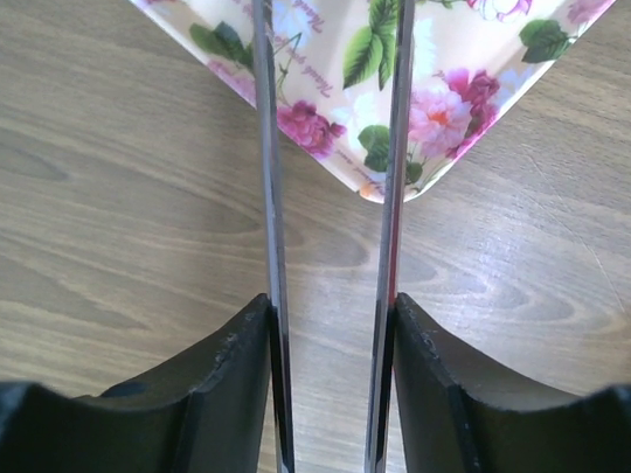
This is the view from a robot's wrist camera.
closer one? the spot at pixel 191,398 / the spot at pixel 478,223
It looks like the spot at pixel 191,398 is nearer.
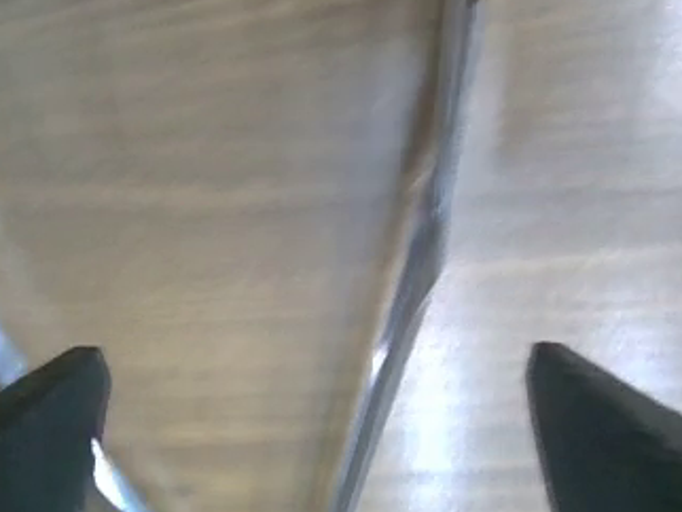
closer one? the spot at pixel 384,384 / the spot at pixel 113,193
It looks like the spot at pixel 113,193 is nearer.
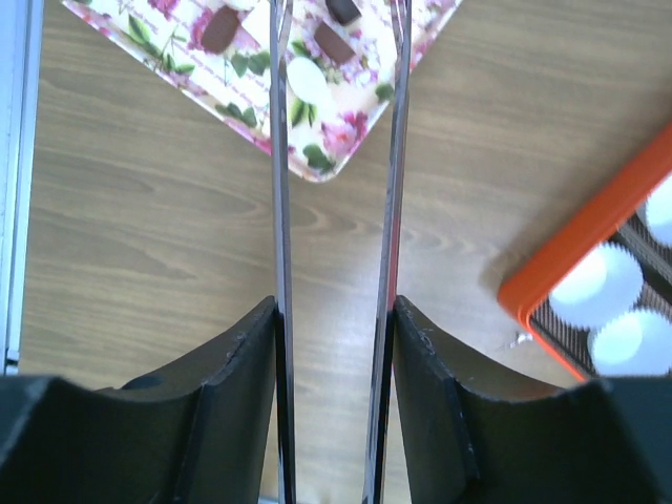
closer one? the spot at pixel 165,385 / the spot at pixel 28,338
It looks like the spot at pixel 165,385 is nearer.
